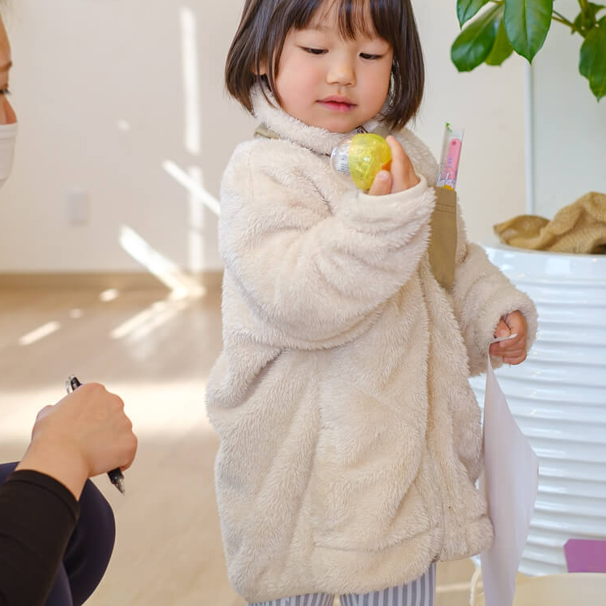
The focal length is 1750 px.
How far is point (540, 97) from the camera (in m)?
2.72
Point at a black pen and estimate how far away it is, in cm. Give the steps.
Position in the image: (112, 472)
Edges: (70, 376), (124, 493)
Span in pixels = √((124 − 70)² + (493 − 376)²) = 129 px
Actual span ≈ 11.2 cm
Depth = focal length × actual span ÷ span in pixels = 1750 × 11.2 ÷ 129 = 151.9 cm
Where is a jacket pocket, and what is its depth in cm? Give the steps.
Position in the image: (368, 475)
Edges: (362, 391), (371, 550)
Span in pixels = √((371 − 362)² + (550 − 391)²) = 159 px
Actual span ≈ 14.7 cm
Depth = focal length × actual span ÷ span in pixels = 1750 × 14.7 ÷ 159 = 161.8 cm
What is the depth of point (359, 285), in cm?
152.7
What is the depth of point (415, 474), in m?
1.61
